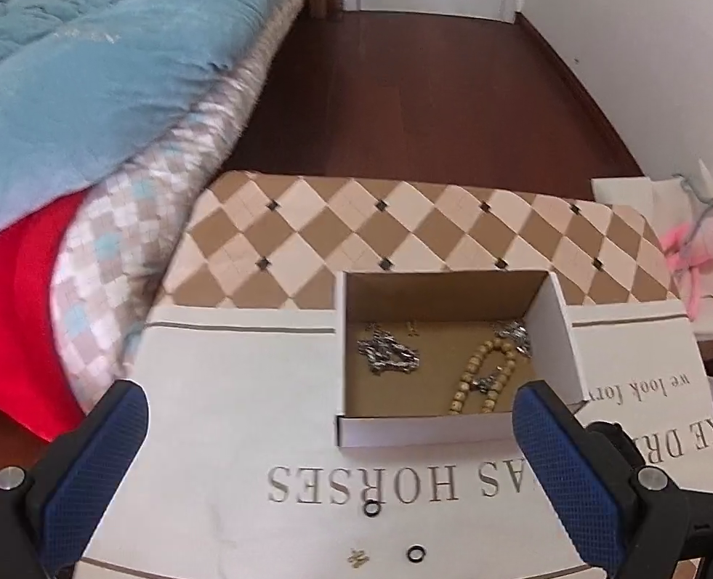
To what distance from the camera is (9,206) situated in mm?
352

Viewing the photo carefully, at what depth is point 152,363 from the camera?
371 millimetres

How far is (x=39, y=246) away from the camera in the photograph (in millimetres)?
373

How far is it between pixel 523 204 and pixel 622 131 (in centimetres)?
111.1

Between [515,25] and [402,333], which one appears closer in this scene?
[402,333]

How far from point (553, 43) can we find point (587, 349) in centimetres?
189.2

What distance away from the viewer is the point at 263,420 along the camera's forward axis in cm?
34.8

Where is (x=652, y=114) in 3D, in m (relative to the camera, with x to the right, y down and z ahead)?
(0.914, -0.506, 1.063)

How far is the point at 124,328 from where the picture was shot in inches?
16.14

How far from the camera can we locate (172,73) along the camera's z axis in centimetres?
48.8

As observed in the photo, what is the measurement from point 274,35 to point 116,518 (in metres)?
0.991

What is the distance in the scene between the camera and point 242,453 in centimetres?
32.9

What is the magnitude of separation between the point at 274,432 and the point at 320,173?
0.990 meters

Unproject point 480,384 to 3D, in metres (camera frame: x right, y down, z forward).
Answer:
(0.104, 0.081, 0.362)

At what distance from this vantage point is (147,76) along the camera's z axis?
1.493ft

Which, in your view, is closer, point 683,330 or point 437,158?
point 683,330

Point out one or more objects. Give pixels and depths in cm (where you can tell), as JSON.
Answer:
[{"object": "silver chain", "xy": [388, 353]}, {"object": "blue quilt", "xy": [49, 81], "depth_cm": 37.3}, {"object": "small gold earring", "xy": [357, 558], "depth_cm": 28.4}, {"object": "open cardboard box", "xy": [555, 335], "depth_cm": 34.0}, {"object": "wooden bead bracelet", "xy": [481, 375]}]

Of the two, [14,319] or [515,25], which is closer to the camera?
[14,319]
